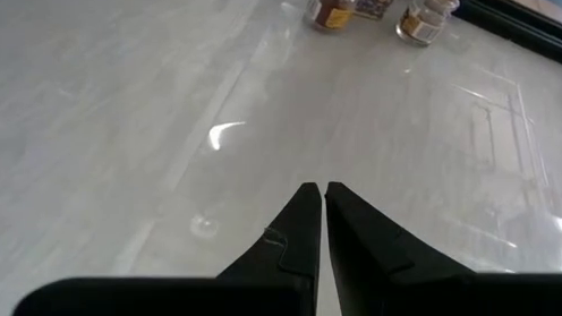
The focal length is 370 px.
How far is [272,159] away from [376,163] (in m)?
0.078

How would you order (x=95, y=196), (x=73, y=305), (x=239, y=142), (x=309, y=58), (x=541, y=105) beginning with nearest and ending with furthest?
(x=73, y=305) < (x=95, y=196) < (x=239, y=142) < (x=309, y=58) < (x=541, y=105)

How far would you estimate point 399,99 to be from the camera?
1.025ft

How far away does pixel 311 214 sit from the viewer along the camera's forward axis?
84 mm

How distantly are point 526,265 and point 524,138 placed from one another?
0.443 feet

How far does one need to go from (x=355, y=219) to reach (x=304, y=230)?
0.043 feet

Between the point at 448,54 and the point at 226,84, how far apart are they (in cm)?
24.7

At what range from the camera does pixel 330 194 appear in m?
0.099

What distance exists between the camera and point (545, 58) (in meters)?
0.435

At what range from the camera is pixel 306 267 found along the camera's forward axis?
0.203ft

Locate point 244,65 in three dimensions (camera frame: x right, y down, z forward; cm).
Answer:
(-2.8, -7.1, 28.2)

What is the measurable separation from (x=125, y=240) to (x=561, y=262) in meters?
0.292

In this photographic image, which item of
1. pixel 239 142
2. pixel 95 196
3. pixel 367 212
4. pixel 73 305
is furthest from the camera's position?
pixel 239 142

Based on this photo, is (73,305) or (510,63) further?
(510,63)

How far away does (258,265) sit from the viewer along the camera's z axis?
0.063 m

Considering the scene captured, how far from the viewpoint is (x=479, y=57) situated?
15.40 inches

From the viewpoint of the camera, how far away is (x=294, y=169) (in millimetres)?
242

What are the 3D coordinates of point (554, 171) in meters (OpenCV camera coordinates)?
(0.243, 0.012, 0.317)

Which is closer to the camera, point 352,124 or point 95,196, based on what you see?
point 95,196

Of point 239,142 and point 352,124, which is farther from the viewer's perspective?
point 352,124

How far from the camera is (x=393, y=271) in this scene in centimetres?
6.1

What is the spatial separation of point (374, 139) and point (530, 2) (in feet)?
1.351

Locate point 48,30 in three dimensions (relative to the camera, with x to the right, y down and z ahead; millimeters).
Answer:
(-157, -86, 249)
